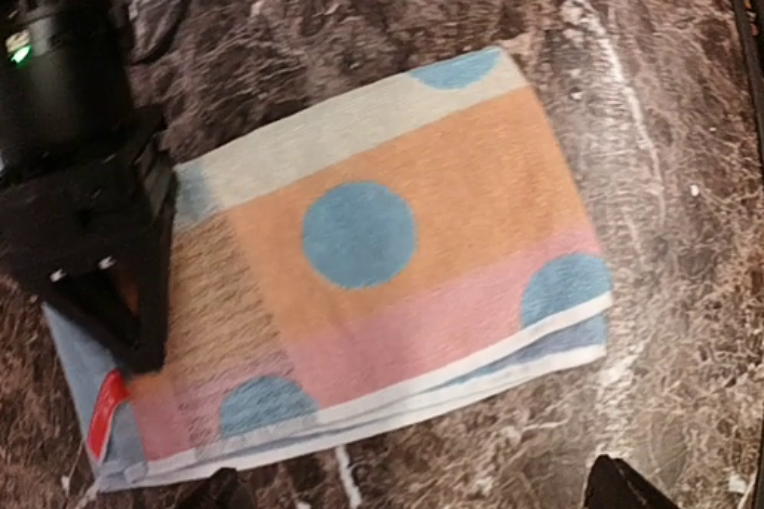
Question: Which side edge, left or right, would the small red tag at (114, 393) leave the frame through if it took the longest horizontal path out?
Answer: right

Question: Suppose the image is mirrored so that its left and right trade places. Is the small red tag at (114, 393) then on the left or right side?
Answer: right

